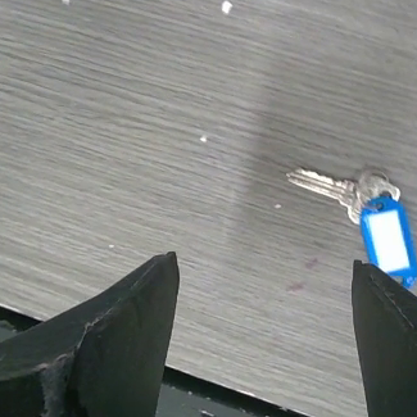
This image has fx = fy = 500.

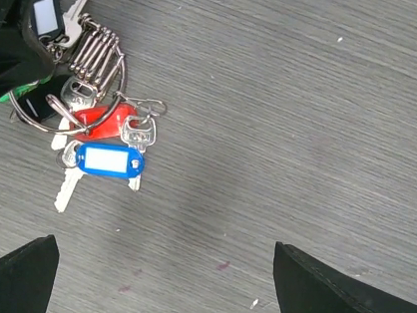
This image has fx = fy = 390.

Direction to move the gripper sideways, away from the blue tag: right.
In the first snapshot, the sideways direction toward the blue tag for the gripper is right.
